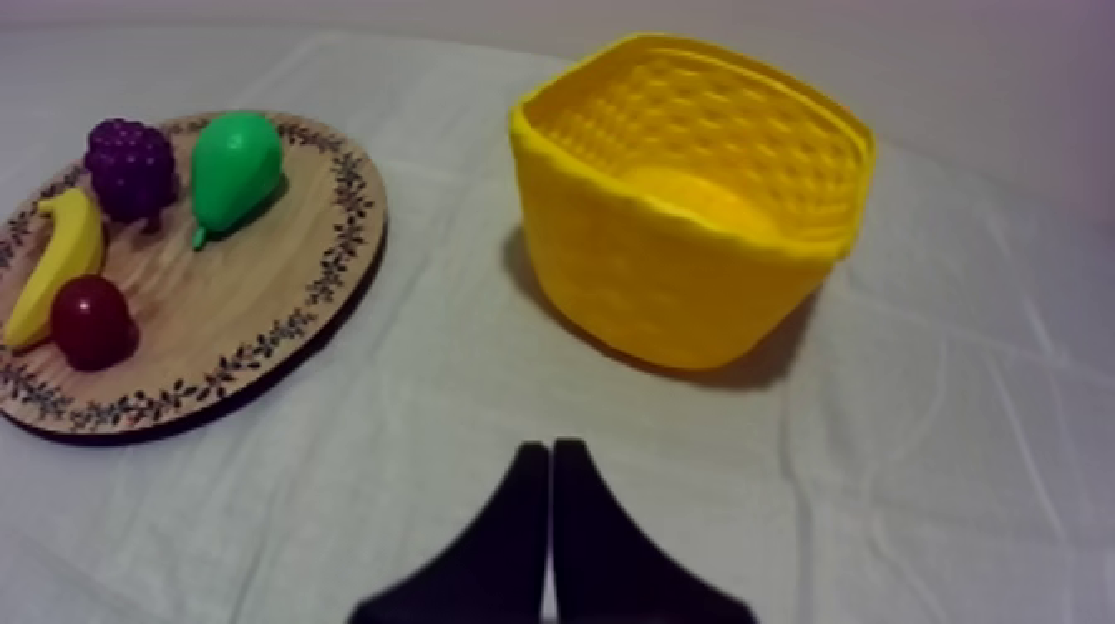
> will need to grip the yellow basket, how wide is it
16.5 centimetres
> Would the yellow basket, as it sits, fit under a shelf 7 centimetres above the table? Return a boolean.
False
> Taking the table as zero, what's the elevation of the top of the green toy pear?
5.7 centimetres
